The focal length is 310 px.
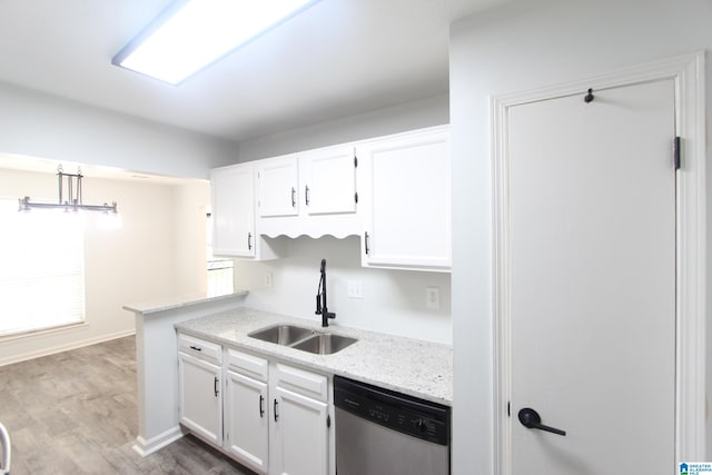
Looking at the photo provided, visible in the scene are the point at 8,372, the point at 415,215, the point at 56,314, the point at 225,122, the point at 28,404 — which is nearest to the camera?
the point at 415,215

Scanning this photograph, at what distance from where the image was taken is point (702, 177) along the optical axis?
36.7 inches

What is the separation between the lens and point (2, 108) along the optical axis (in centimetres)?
178

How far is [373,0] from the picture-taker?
120 centimetres

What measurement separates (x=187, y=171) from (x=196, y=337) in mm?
1394

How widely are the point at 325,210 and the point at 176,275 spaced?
482 cm

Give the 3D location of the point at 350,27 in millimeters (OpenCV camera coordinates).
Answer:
(-22, -915, 1354)

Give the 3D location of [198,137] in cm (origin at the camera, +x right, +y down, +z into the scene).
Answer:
(-141, -90, 279)

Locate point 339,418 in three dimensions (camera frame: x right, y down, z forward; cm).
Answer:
(-9, 97, 166)

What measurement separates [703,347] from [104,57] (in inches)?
106

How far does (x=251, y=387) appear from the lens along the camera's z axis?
2049 mm

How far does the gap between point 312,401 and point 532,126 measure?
1.73 meters

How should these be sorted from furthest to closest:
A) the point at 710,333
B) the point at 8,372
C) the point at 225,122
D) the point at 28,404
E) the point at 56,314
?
1. the point at 56,314
2. the point at 8,372
3. the point at 28,404
4. the point at 225,122
5. the point at 710,333

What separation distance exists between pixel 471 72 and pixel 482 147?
316 millimetres

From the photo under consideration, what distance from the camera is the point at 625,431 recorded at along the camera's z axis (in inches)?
40.9

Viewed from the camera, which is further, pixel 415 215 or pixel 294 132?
pixel 294 132

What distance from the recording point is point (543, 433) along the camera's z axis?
3.79 ft

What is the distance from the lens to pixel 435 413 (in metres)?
1.37

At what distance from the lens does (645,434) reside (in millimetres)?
1014

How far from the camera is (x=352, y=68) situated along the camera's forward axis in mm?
1712

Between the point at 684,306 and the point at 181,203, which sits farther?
the point at 181,203

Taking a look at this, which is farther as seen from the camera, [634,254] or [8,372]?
[8,372]

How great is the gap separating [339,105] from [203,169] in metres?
1.45
